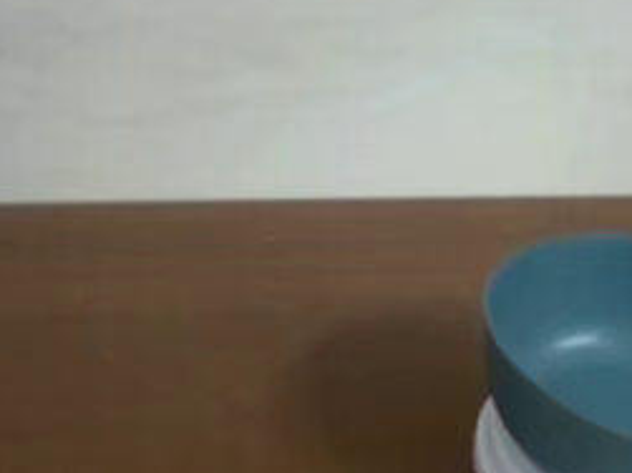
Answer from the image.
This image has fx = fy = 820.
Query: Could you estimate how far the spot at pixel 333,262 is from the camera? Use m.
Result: I'd say 0.593m.
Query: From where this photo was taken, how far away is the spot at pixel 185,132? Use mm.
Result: I'd say 635mm.
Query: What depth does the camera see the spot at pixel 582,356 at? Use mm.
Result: Somewhere near 432mm.
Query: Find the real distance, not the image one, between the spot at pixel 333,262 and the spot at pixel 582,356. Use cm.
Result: Looks like 21.2cm.
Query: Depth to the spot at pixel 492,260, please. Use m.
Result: The depth is 0.610m.
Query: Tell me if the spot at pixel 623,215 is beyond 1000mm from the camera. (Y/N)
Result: N
